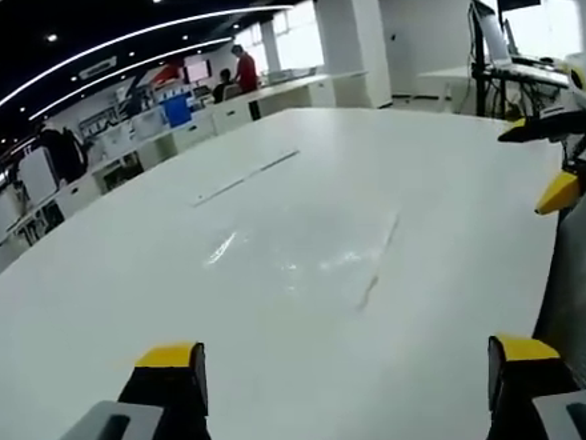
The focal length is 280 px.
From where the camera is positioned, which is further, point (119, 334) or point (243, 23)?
point (243, 23)

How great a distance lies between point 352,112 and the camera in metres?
1.007

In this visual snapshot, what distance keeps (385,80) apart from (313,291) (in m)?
4.799

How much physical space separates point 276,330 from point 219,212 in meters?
0.310

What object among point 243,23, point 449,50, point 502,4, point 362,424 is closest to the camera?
point 362,424

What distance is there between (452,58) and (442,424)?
511.8 centimetres

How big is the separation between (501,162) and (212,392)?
578 mm

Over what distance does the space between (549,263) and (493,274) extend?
7.5 cm

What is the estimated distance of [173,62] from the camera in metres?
5.149

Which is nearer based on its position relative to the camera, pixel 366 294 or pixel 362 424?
pixel 362 424

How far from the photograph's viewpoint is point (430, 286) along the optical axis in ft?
0.829

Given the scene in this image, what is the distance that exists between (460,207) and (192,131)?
2344 mm

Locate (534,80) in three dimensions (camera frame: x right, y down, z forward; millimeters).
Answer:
(662, -402, 503)

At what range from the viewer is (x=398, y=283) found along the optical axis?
0.270m

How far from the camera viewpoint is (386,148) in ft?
1.961

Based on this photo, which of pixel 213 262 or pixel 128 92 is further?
pixel 128 92

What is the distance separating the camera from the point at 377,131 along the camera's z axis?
725 millimetres

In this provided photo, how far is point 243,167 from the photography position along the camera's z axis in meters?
0.721

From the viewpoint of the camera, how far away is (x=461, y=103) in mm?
1937

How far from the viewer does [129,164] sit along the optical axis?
344.8 centimetres

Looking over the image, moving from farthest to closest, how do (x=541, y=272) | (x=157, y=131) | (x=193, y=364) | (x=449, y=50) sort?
(x=449, y=50), (x=157, y=131), (x=541, y=272), (x=193, y=364)

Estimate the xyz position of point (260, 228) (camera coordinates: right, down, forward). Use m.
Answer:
(-0.051, 0.013, 0.436)

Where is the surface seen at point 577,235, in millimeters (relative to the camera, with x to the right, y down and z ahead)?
(320, 21, 198)
